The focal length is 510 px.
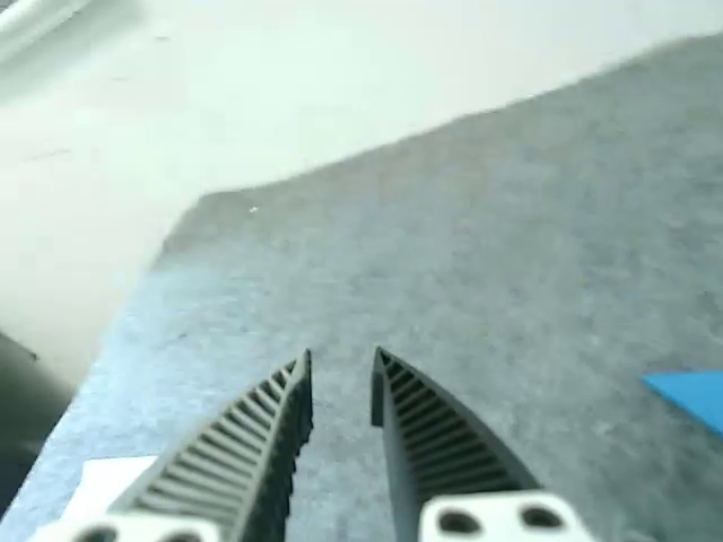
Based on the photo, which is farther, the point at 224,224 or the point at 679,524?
the point at 224,224

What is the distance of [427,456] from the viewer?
89 mm

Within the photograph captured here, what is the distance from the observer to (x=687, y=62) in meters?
0.384

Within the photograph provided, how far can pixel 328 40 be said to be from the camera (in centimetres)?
53.9

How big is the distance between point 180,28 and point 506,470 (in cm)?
58.5

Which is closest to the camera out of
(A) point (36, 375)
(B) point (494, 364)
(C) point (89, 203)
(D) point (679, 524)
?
(D) point (679, 524)

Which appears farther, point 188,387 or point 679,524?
point 188,387

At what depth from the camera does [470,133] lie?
1.451ft

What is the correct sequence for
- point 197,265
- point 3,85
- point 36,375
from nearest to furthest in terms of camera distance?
point 197,265 < point 3,85 < point 36,375

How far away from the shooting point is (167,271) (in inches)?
20.27

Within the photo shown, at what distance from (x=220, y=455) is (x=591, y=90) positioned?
1.379 feet

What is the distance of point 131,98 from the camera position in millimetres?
605

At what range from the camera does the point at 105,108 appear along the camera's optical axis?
61.7cm

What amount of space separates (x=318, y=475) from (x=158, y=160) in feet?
1.700

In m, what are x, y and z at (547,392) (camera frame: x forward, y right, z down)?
(0.258, 0.094, 0.060)

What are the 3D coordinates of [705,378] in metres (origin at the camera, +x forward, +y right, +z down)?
(0.230, 0.155, 0.047)

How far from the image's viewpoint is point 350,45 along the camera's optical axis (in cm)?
54.0

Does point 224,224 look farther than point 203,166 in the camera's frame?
No

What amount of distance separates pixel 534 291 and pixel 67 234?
0.725 m

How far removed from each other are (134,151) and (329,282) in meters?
0.410

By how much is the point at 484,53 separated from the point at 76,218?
1.985 feet

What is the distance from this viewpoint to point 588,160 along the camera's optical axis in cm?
35.6

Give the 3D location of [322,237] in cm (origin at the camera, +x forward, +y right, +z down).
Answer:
(43.6, -3.2, -3.1)
